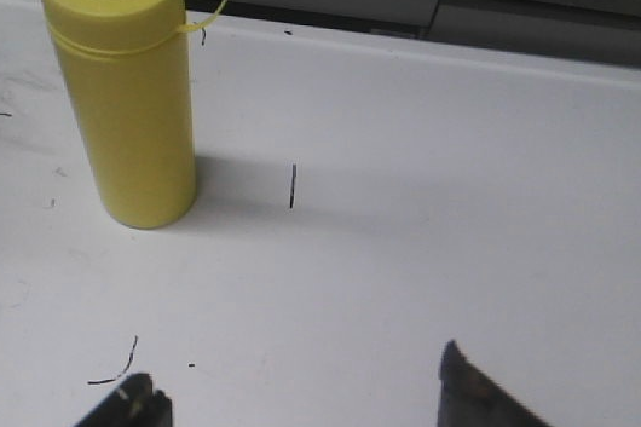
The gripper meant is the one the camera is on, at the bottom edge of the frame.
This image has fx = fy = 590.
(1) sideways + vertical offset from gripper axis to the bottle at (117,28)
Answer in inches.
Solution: You'd move 3.0 inches to the left and 2.7 inches up.
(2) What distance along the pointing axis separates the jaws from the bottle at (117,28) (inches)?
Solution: Roughly 6.7 inches.
